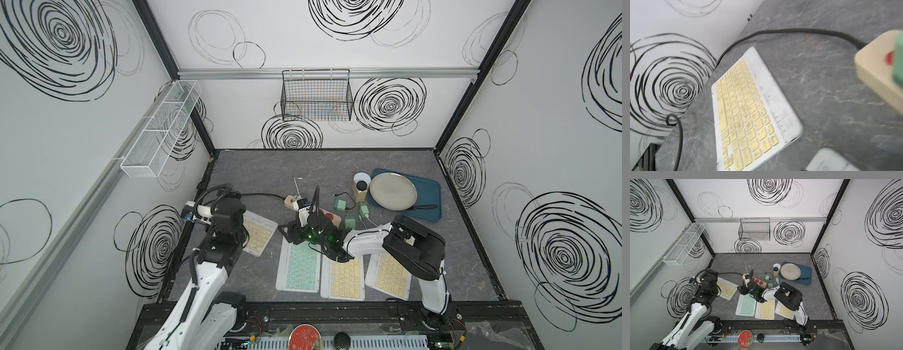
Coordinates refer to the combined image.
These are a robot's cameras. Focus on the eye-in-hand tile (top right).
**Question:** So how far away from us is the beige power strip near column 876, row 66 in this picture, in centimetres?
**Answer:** 14.4 cm.

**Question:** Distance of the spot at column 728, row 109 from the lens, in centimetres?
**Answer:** 28.8 cm.

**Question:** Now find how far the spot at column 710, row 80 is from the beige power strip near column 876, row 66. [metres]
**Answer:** 0.379 m.

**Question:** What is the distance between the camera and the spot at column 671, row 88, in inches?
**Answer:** 17.1 in.

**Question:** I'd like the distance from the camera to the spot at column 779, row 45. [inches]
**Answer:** 11.8 in.

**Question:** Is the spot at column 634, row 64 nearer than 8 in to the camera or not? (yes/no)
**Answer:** No.

